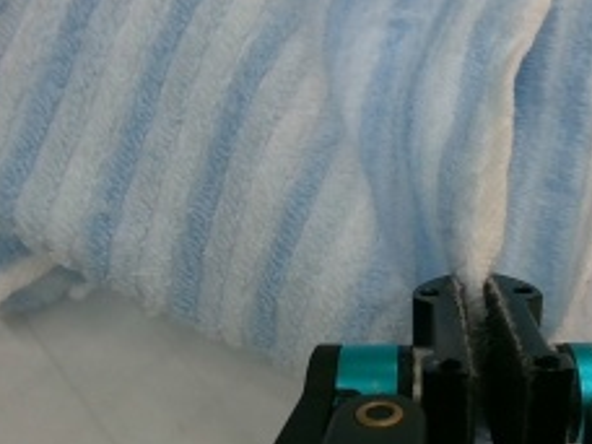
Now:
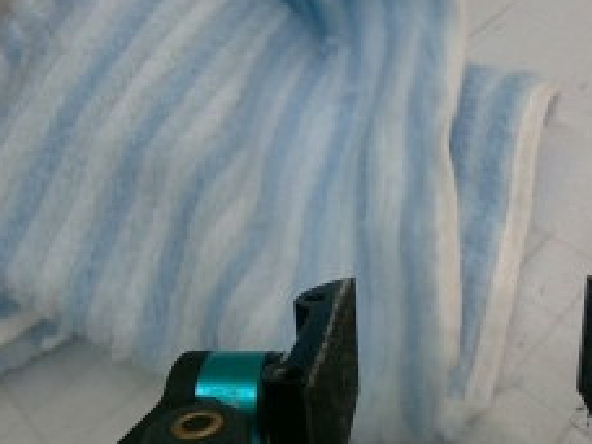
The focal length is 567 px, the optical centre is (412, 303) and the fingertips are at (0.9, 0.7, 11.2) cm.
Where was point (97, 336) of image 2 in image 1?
[125, 291]
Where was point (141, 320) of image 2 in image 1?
[171, 276]
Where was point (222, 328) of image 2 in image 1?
[284, 295]
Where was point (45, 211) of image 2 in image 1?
[55, 137]
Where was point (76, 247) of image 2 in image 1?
[90, 182]
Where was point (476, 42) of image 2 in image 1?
out of view
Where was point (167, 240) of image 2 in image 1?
[196, 173]
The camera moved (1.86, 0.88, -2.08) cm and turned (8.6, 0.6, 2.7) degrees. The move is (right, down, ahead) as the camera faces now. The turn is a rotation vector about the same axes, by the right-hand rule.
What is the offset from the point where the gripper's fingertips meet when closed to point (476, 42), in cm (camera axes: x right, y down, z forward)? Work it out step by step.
Same point in image 1: out of view, so can't triangulate
Depth ≈ 24.1 cm
Right of the camera = (x - centre x) × depth / focal length = (476 - 412) × 24.1 / 567 = 2.7 cm
Down from the camera = (y - centre y) × depth / focal length = (42 - 303) × 24.1 / 567 = -11.1 cm
Offset = (right, down, depth) - fingertips = (2.7, -11.1, 24.1) - (0.9, 0.7, 11.2) = (1.8, -11.8, 12.9) cm
Would closing now pinch that exact spot? no
